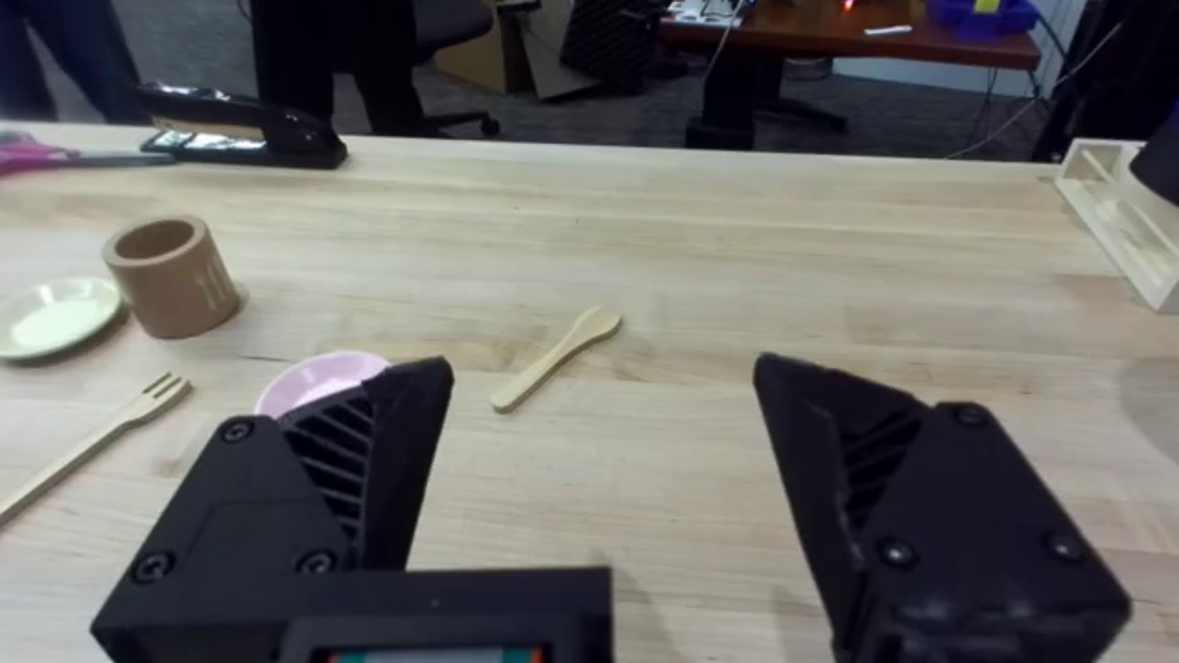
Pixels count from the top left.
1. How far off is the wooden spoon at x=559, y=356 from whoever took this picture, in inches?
16.1 in.
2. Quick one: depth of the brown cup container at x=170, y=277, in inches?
15.9 in.
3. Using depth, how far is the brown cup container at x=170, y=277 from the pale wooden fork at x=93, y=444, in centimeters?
10.4 cm.
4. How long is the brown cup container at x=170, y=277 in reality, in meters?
0.080 m.
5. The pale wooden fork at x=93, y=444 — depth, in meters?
0.359 m.
